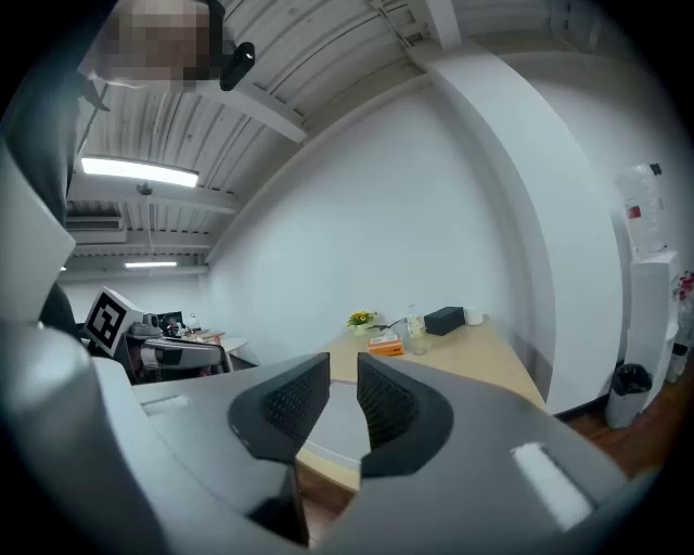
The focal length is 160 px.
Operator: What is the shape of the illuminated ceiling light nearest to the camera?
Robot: The light is a long, narrow rectangle.
Operator: How far is the surface at (259, 337) from where the picture was taken? Answer in a sentence.
Robot: I'd estimate 214.2 cm.
Operator: Work out how far the surface at (473, 348) is from the camera's viewpoint. Answer in a sentence.
Robot: It's roughly 53.3 cm from the lens.
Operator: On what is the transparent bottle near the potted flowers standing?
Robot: On the table
Operator: How far from the camera would you say the spot @ (336, 424) is? Answer in a sentence.
Robot: The camera is 33.0 cm from the spot @ (336, 424).
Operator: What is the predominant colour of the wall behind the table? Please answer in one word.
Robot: White
